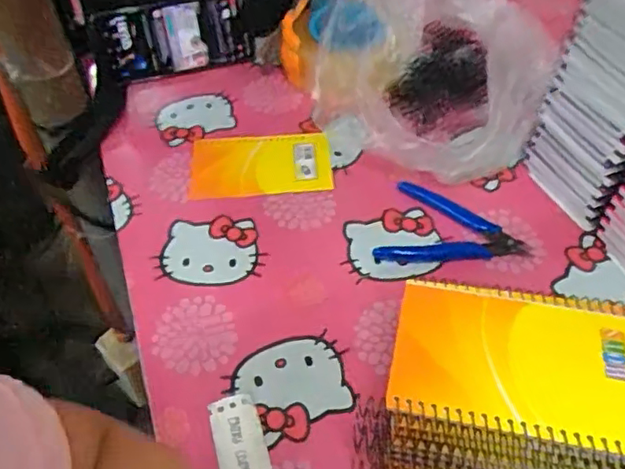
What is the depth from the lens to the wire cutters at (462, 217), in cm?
50.8
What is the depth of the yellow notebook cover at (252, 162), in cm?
57.0
